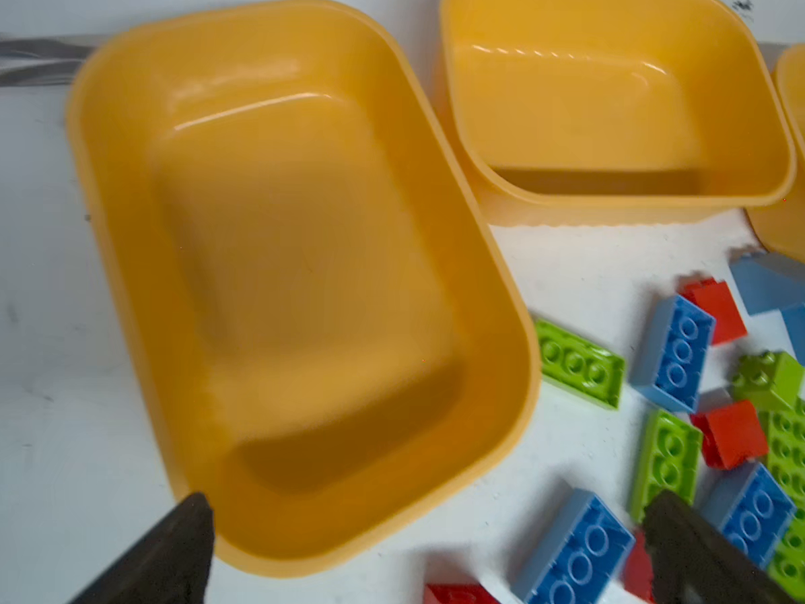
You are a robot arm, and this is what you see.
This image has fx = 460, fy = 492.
Left/right direction to push the blue lego at (747, 506) to the green brick at (581, 365): left.
direction to move the blue brick at (581, 553) to reach the blue lego at (747, 506), left or right: right
Looking at the image, the blue lego at (747, 506) is positioned relative to the green brick at (581, 365) in this vertical direction: down.
